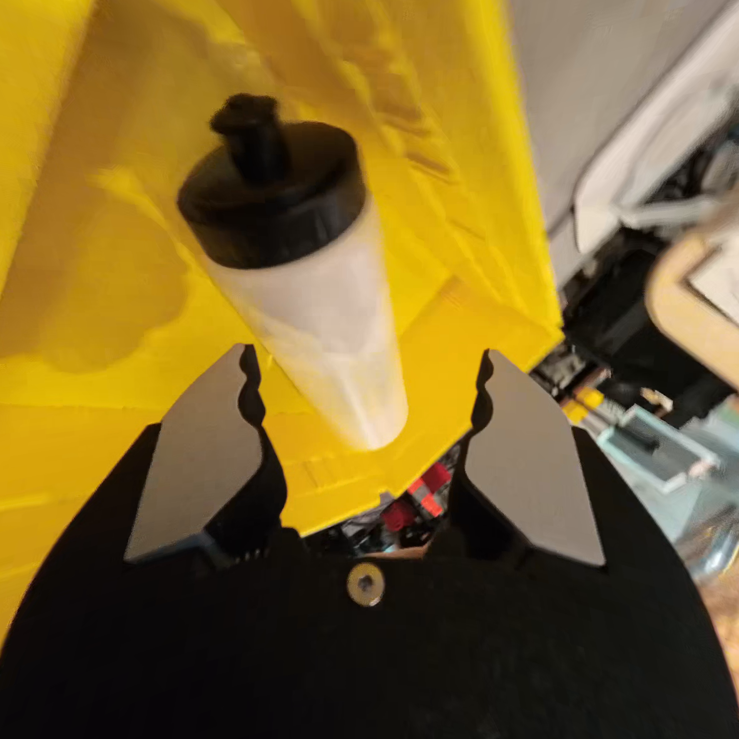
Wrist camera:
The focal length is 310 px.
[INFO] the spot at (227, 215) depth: 87 millimetres
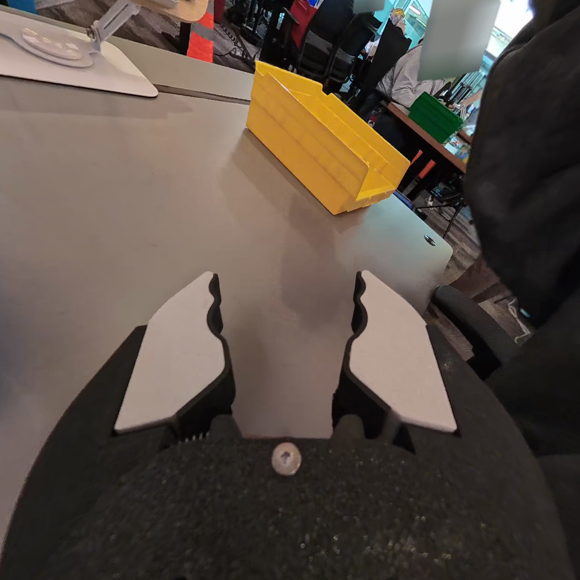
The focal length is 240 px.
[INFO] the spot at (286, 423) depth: 205 millimetres
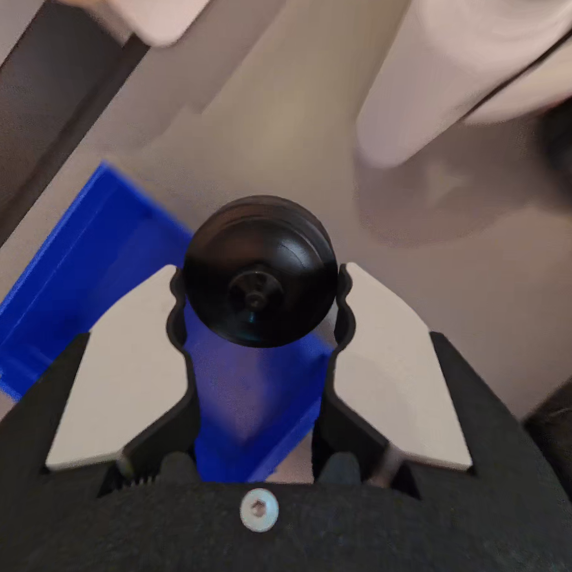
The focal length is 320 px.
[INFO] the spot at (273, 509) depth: 50 millimetres
